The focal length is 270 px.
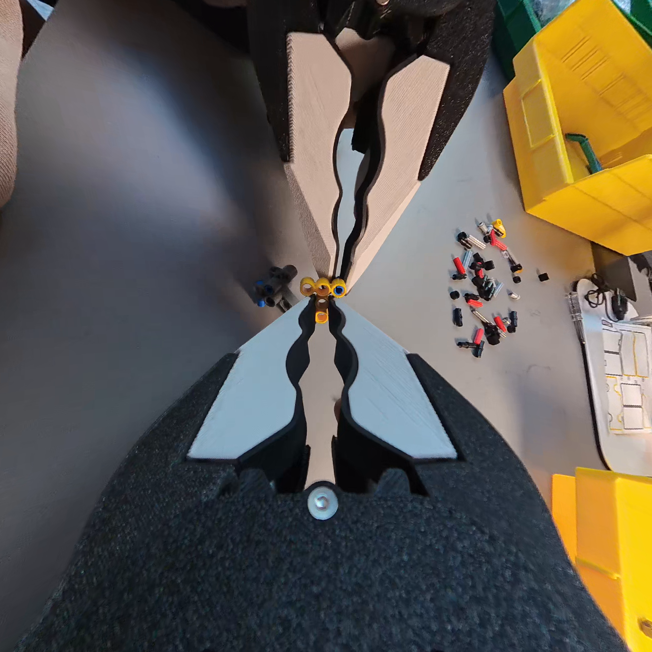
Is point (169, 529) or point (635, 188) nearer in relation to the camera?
point (169, 529)

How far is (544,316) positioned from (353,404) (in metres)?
0.323

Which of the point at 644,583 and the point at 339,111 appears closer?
the point at 339,111

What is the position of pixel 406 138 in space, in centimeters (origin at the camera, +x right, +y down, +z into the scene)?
(3.4, -8.0, 11.6)

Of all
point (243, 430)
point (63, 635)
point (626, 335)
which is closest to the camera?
point (63, 635)

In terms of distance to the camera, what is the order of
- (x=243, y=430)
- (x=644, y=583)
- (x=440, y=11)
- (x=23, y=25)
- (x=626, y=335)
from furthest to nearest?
(x=626, y=335) → (x=644, y=583) → (x=23, y=25) → (x=440, y=11) → (x=243, y=430)

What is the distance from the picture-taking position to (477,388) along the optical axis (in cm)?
23.1

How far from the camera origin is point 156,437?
0.221 feet

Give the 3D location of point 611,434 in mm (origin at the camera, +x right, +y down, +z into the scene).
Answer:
(310, 118, 297)

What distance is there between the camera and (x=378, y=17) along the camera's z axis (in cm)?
10.0

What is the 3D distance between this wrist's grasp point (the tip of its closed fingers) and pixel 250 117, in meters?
0.147

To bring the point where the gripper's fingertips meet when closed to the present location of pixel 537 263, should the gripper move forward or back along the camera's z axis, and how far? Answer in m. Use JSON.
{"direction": "forward", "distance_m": 0.164}

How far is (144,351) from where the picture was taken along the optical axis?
0.136 meters

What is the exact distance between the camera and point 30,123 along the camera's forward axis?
135 mm

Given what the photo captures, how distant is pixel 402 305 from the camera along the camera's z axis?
21.5cm

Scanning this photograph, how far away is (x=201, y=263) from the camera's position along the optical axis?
0.157 meters

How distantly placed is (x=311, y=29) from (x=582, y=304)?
39.8cm

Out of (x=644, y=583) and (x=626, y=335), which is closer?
(x=644, y=583)

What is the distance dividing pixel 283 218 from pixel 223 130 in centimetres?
6.8

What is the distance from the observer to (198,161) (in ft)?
0.552

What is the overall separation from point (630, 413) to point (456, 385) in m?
0.264

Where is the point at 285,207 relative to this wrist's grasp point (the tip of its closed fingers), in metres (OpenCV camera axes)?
(-0.028, -0.067, 0.035)

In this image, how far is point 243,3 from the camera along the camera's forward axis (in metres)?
0.177

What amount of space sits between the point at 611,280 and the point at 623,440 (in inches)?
8.90

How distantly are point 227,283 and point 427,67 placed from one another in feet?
0.441

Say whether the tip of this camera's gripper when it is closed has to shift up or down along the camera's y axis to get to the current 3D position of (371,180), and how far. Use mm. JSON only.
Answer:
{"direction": "up", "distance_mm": 52}

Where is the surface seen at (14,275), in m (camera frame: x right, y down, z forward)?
(-0.138, -0.022, 0.121)
